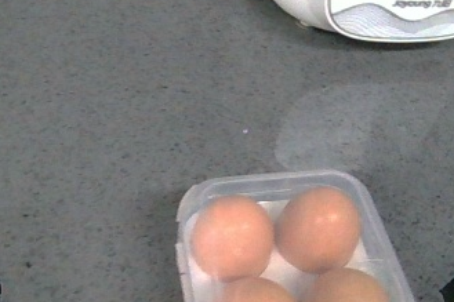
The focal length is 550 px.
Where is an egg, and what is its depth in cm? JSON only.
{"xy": [319, 224], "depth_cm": 26.9}
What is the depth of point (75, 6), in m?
0.469
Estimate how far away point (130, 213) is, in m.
0.333
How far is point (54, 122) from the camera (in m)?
0.378
